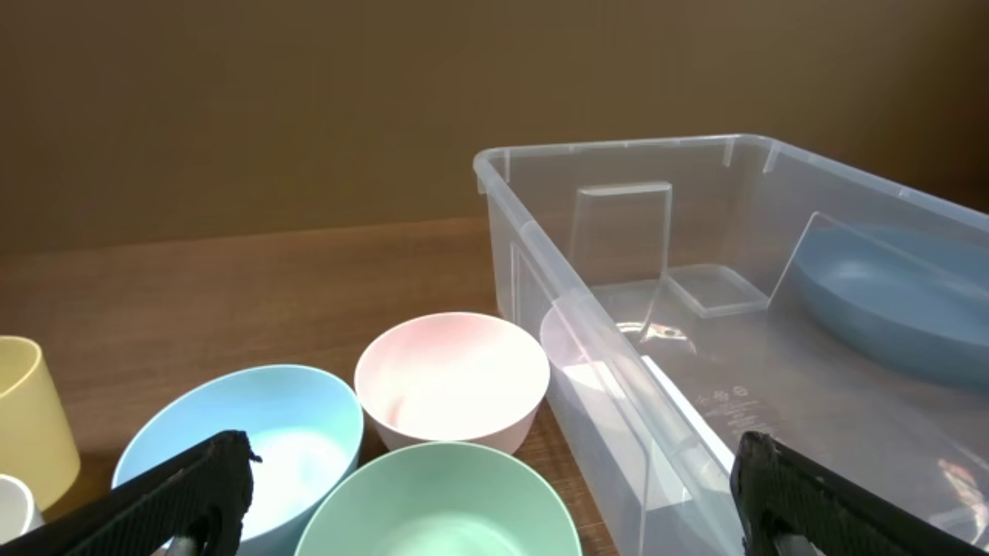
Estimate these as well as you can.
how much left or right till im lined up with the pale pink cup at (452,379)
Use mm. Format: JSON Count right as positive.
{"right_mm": -31}

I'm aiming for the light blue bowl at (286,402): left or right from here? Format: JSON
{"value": "left"}

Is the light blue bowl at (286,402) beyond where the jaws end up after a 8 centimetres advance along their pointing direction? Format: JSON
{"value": true}

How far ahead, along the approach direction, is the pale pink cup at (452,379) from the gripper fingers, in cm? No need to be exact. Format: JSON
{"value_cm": 22}

